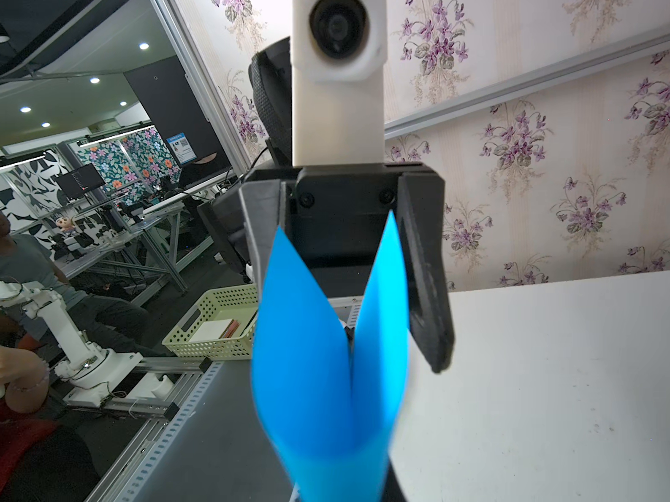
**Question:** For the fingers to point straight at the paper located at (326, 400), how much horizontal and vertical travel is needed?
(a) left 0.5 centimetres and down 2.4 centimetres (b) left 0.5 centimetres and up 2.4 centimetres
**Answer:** b

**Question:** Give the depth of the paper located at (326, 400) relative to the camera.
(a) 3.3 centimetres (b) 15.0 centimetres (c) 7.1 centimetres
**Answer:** c

